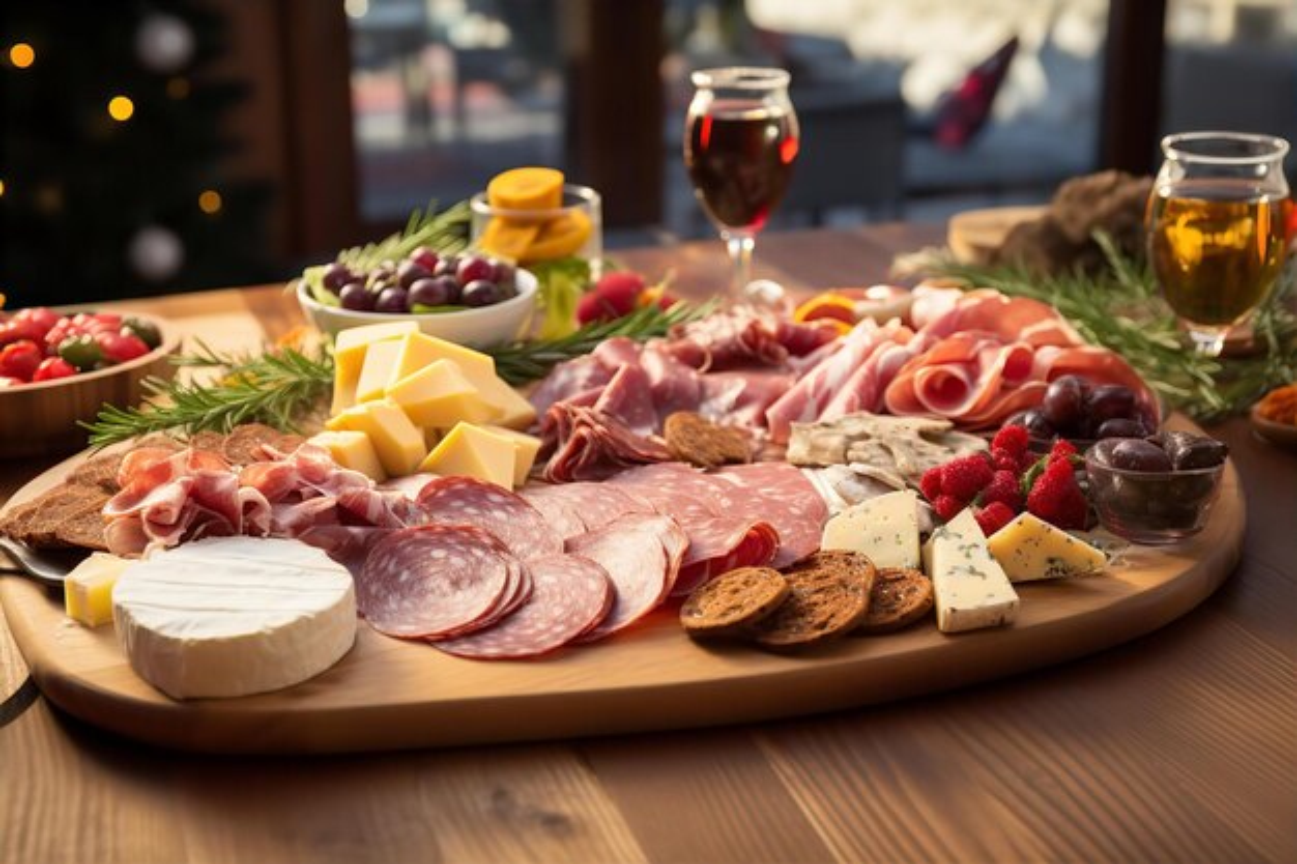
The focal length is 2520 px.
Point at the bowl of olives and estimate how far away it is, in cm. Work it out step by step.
Pixel: (425, 297)
Opposite edges: (297, 293), (535, 301)
Size in pixels = √((535 − 297)² + (301 − 293)²) = 238 px
Actual size ≈ 14.4 cm
Depth = focal length × actual size / size in pixels = 2520 × 14.4 / 238 = 152.5 cm
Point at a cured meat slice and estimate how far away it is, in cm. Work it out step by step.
Pixel: (545, 612)
Opposite edges: (456, 655), (606, 574)
Size in pixels = √((606 − 456)² + (655 − 574)²) = 170 px
Actual size ≈ 8.0 cm
Depth = focal length × actual size / size in pixels = 2520 × 8.0 / 170 = 118.6 cm
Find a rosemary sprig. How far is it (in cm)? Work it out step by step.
Pixel: (224, 398)
Opposite edges: (83, 425), (332, 371)
Size in pixels = √((332 − 83)² + (425 − 371)²) = 255 px
Actual size ≈ 14.6 cm
Depth = focal length × actual size / size in pixels = 2520 × 14.6 / 255 = 144.3 cm
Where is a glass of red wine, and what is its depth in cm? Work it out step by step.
Pixel: (740, 154)
Opposite edges: (738, 299), (742, 67)
Size in pixels = √((742 − 738)² + (299 − 67)²) = 232 px
Actual size ≈ 14.5 cm
Depth = focal length × actual size / size in pixels = 2520 × 14.5 / 232 = 157.5 cm
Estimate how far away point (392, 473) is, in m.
1.353
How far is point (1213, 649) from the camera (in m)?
1.205
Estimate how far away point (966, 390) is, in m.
1.424
